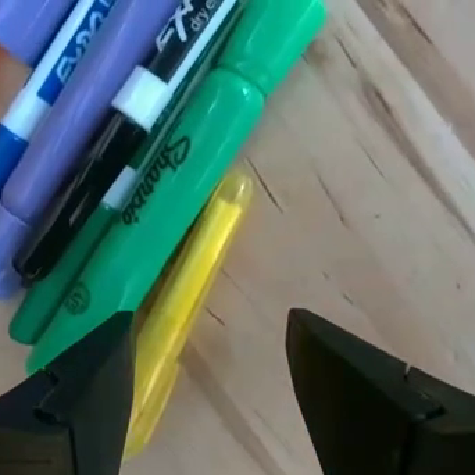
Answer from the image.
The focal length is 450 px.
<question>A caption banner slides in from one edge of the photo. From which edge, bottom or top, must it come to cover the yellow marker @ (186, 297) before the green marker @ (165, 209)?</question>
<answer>Bottom</answer>
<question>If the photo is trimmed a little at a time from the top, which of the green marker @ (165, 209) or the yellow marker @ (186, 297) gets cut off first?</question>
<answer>The green marker</answer>
